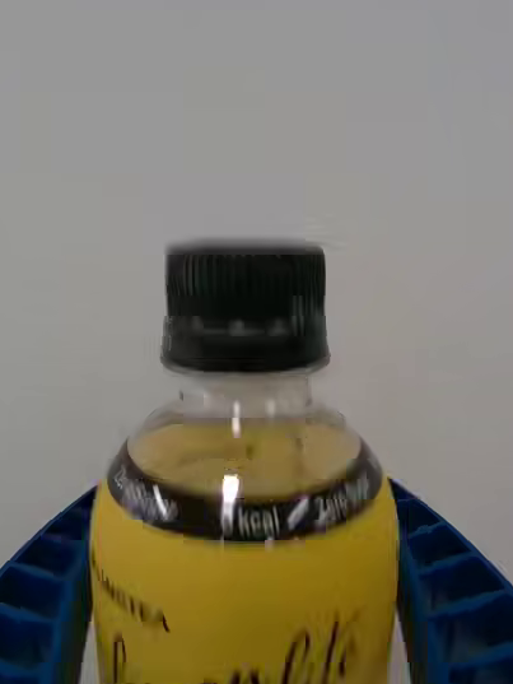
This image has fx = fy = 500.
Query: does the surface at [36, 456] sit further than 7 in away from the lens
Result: Yes
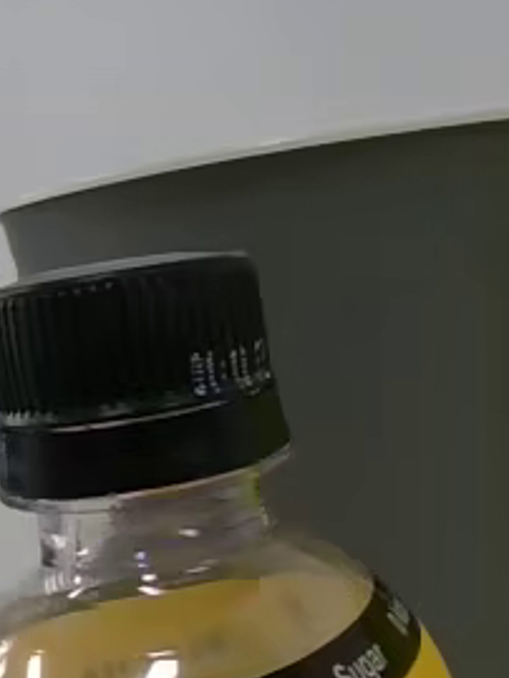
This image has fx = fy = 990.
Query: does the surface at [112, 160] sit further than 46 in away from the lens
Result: No
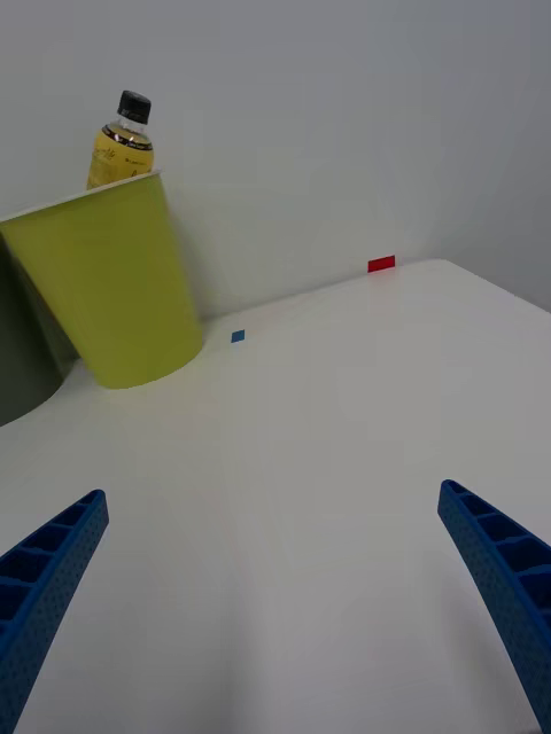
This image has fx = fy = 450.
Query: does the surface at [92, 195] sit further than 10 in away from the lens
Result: Yes
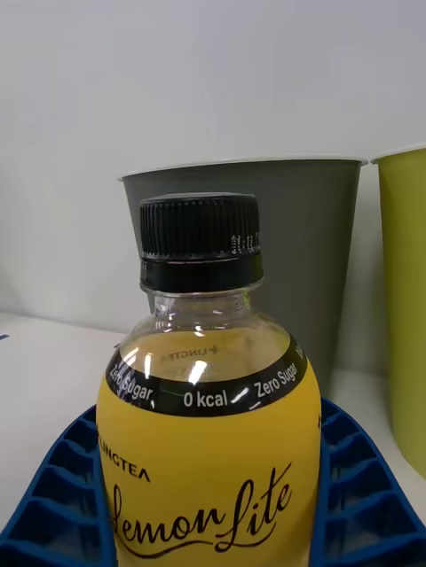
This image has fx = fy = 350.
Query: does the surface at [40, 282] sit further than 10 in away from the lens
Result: Yes
